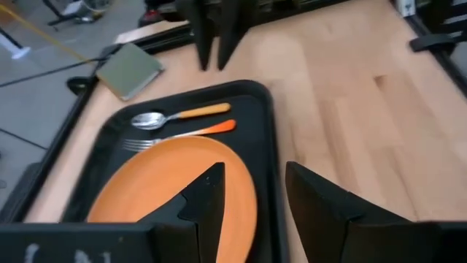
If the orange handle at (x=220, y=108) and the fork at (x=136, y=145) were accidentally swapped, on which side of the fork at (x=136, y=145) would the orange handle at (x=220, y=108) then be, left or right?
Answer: left
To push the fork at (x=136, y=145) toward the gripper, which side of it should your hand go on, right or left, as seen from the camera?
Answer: left
